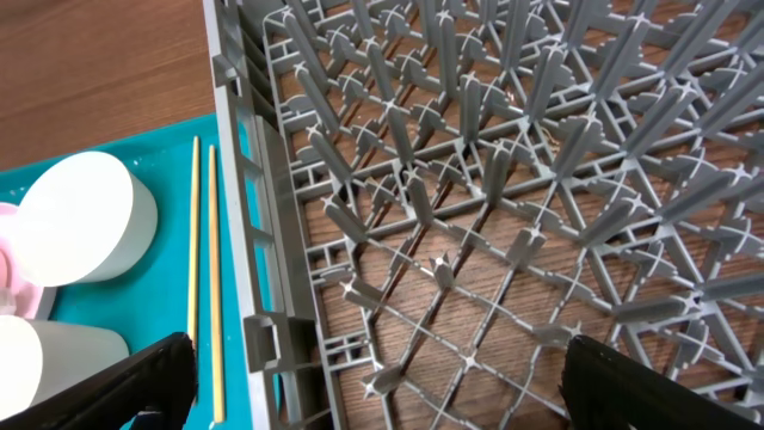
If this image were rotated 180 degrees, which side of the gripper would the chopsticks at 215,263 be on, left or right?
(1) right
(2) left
(1)
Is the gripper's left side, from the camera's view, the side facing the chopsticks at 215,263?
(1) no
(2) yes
(2)
